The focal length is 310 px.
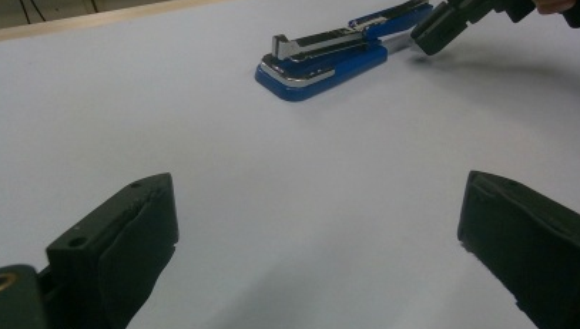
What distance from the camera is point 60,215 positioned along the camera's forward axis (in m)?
0.162

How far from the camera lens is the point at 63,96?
23.5 cm

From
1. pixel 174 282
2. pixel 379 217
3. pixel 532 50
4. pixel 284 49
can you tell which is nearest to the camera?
pixel 174 282

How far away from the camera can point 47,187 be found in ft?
0.570

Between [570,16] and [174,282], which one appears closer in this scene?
[174,282]

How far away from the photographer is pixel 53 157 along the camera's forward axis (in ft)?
0.624

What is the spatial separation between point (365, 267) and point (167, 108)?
17.9 centimetres

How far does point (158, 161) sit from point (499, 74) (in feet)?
1.073

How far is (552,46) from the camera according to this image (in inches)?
14.58

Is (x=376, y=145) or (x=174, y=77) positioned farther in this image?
(x=174, y=77)

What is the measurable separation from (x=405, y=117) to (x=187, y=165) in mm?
169

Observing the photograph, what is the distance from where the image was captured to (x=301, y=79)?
0.803 ft

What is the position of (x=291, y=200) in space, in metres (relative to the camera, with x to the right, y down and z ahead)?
(0.001, 0.021, 0.180)

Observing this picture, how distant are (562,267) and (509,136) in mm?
217

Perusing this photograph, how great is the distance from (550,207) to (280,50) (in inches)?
8.20

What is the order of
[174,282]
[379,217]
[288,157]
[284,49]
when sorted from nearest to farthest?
[174,282] < [379,217] < [288,157] < [284,49]

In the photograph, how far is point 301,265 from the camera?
0.498ft

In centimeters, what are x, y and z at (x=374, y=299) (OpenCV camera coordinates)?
(3.9, 6.2, 14.2)

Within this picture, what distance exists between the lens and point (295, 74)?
0.817ft

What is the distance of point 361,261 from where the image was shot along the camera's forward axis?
15.6 centimetres

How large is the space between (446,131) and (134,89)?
249 millimetres

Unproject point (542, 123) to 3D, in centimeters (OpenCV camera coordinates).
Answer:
(20.8, -3.4, 25.5)

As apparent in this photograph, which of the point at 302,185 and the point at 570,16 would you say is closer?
the point at 302,185
